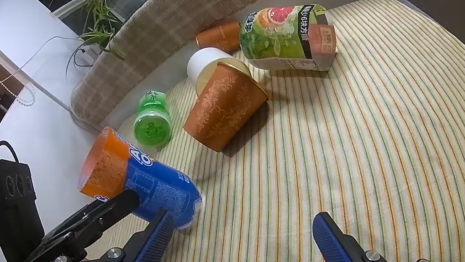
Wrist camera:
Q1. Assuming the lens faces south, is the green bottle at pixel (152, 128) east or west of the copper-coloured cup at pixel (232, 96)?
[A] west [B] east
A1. B

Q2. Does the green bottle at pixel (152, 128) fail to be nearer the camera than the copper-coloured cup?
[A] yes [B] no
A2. A

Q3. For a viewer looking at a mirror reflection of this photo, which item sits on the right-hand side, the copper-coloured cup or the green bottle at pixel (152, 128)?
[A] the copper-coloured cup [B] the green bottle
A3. B

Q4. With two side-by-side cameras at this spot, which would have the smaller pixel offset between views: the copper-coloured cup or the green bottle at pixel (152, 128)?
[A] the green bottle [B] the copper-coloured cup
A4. A

